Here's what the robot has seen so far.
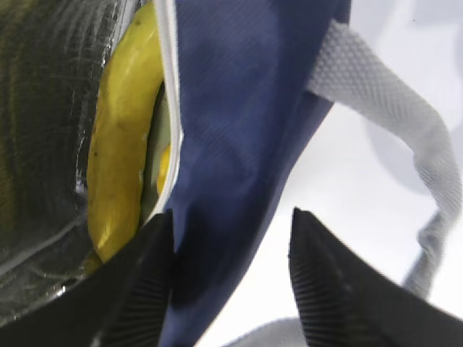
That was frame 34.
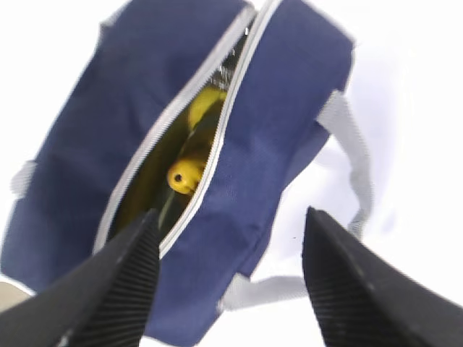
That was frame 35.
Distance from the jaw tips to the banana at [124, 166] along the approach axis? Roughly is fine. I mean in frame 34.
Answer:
Roughly 125 mm.
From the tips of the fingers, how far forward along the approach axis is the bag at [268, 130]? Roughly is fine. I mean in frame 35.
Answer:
Roughly 70 mm.
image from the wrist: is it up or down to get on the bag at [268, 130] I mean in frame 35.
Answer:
Up.
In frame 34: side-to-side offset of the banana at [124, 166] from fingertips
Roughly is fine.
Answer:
71 mm left.
